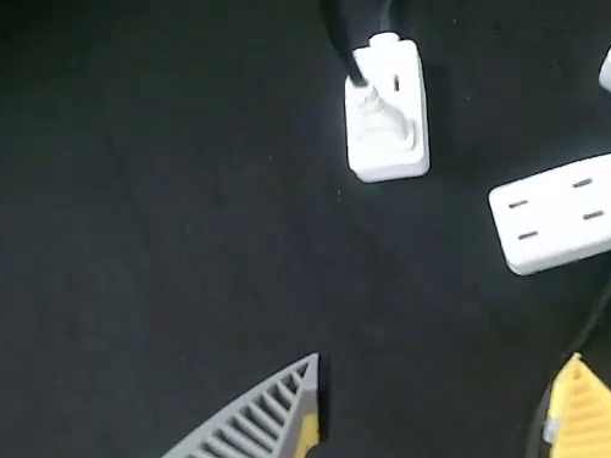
How long does the white two-prong plug located at column 387, row 139 measure from end to end, in cm? -> 5.9 cm
The white two-prong plug located at column 387, row 139 — how wide is it in reality, in cm? -> 3.2 cm
So which is further, the black cloth or the white two-prong plug located at column 387, row 139? -> The black cloth
